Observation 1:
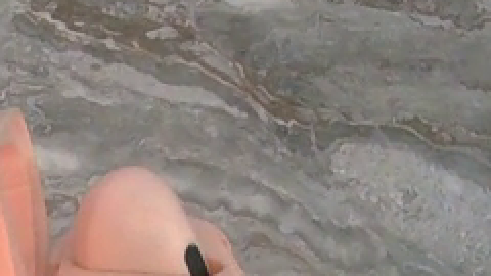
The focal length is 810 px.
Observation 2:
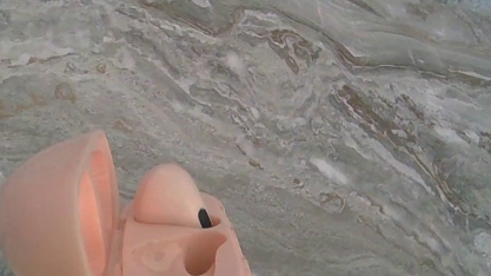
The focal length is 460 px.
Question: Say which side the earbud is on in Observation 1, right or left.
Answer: Left

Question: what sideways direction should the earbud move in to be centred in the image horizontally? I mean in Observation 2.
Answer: Right

